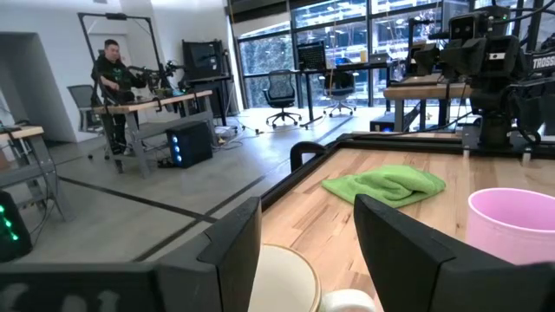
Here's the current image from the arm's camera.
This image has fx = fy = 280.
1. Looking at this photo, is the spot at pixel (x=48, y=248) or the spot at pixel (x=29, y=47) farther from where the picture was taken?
the spot at pixel (x=29, y=47)
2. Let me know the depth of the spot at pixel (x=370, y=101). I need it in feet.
roughly 15.6 feet
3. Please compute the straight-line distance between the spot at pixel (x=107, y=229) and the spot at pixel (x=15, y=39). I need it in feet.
roughly 13.0 feet
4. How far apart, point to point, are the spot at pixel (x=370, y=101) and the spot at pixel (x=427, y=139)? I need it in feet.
roughly 14.0 feet
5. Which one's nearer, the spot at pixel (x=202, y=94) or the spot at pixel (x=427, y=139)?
the spot at pixel (x=427, y=139)
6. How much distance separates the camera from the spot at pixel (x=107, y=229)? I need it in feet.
roughly 7.4 feet
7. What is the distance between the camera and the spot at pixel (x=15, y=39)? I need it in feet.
roughly 13.6 feet
